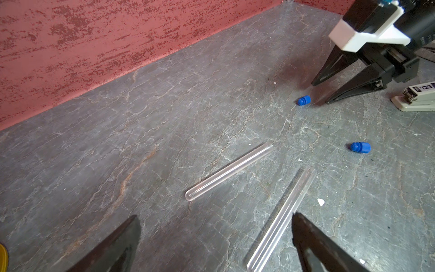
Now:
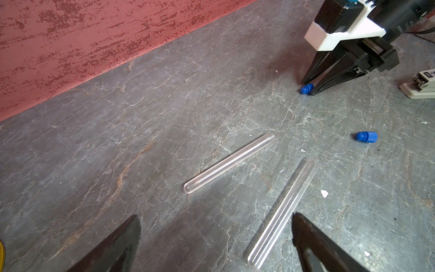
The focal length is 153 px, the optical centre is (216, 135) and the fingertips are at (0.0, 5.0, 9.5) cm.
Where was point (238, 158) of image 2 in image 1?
[237, 166]
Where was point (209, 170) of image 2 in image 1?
[210, 178]
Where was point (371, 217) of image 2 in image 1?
[366, 226]
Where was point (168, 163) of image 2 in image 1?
[170, 171]
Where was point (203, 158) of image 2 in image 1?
[204, 166]
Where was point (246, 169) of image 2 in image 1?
[246, 178]
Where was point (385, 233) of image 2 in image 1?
[380, 241]
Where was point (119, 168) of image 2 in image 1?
[122, 175]
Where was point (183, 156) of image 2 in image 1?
[184, 164]
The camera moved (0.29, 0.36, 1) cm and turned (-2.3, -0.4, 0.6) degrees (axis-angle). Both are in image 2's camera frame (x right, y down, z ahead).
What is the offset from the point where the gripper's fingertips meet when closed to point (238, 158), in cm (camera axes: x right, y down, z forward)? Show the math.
Match in image 1: (237, 166)
Lens distortion: small
Without the rotation = (237, 166) rotated by (2.3, 0.4, -0.6) degrees = (238, 159)
Shift in y = 159 - 158 = 1 px, too small to triangulate
Depth by eye ≈ 23.2 cm
Right of the camera ≈ 3.3 cm
Down from the camera ≈ 3.2 cm
From the fingertips = (right, down, depth) - fingertips = (3.3, 3.2, 23.2) - (0.0, 5.0, 9.5) = (3.3, -1.8, 13.7) cm
Would closing now pinch that exact spot? no
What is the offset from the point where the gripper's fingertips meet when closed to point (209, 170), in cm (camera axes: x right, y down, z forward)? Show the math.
Match in image 1: (210, 178)
Lens distortion: small
Without the rotation = (210, 178) rotated by (2.3, 0.4, -0.6) degrees = (212, 171)
Shift in x = 212 - 209 = 3 px, too small to triangulate
Depth by eye ≈ 21.7 cm
Right of the camera ≈ -1.0 cm
Down from the camera ≈ 4.7 cm
From the fingertips = (right, down, depth) - fingertips = (-1.0, 4.7, 21.7) - (0.0, 5.0, 9.5) = (-1.0, -0.3, 12.2) cm
Would closing now pinch that exact spot? no
